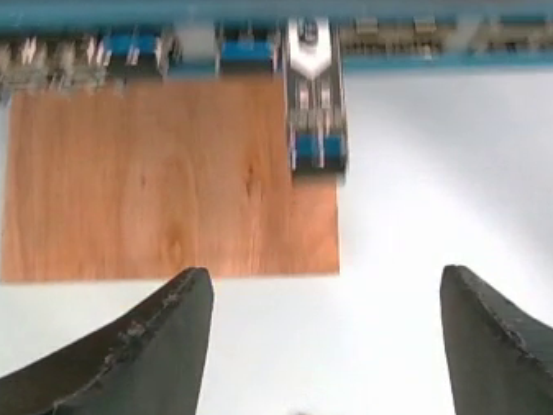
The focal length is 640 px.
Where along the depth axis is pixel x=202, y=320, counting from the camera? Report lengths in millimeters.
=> 140
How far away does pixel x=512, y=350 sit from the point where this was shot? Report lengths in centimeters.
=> 9.3
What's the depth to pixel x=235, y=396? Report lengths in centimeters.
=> 42.2
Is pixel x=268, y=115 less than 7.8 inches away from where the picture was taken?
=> No.
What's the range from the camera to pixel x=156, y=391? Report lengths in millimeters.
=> 104
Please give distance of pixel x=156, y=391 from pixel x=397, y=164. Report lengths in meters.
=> 0.366
